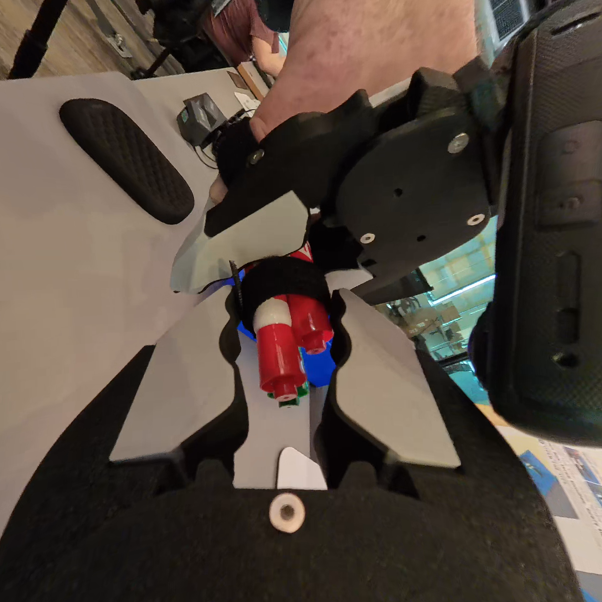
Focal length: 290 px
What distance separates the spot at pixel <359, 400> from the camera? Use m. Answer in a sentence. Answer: The spot at pixel <359, 400> lies at roughly 0.074 metres from the camera.
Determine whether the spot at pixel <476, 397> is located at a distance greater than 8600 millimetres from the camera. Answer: no
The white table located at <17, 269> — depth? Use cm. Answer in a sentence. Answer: The distance from the camera to the white table located at <17, 269> is 23.0 centimetres.
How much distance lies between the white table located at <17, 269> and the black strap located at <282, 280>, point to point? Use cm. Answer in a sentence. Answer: Taking depth into account, the white table located at <17, 269> and the black strap located at <282, 280> are 25.6 centimetres apart.
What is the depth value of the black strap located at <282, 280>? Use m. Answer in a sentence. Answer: From where the picture was taken, the black strap located at <282, 280> is about 0.123 metres away.
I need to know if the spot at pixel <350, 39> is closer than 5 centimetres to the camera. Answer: no
